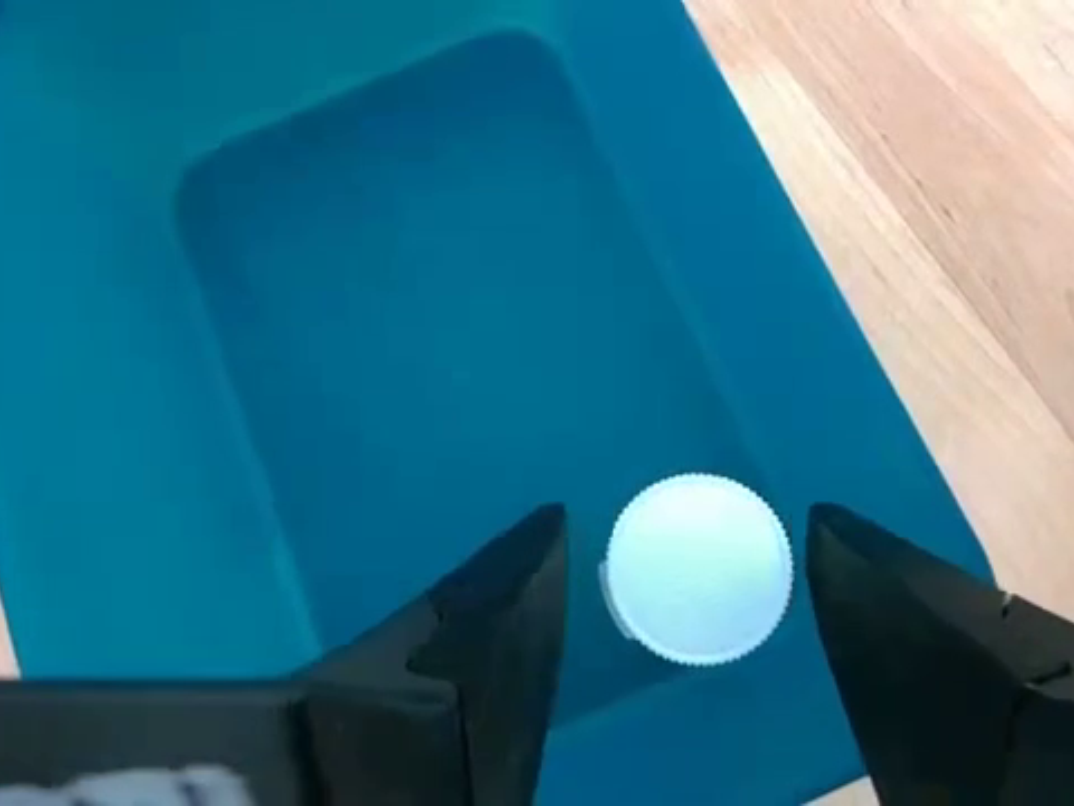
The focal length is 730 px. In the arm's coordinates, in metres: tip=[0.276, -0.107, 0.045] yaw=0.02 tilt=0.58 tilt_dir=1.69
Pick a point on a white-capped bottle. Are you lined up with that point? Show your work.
White-capped bottle: at (701, 567)
Where the gripper would land: (686, 529)
Gap right in the picture ~ 0.002 m
Gap up in the picture ~ -0.006 m
Picture right, in the arm's axes = (cos(yaw), sin(yaw)) = (cos(0.02), sin(0.02)) = (1.000, 0.020)
Picture up, in the arm's axes = (-sin(yaw), cos(yaw)) = (-0.020, 1.000)
Move = gap right * picture right + gap up * picture up = 0.002 * (1.000, 0.020) + (-0.006) * (-0.020, 1.000) = (0.002, -0.006) m
Target = tip + move = (0.276, -0.107) + (0.002, -0.006) = (0.278, -0.113) m
Length of the move = sqrt(0.002**2 + (-0.006)**2) = 0.006 m
Lined up (within 0.02 m)? 0.006 < 0.02, so yes
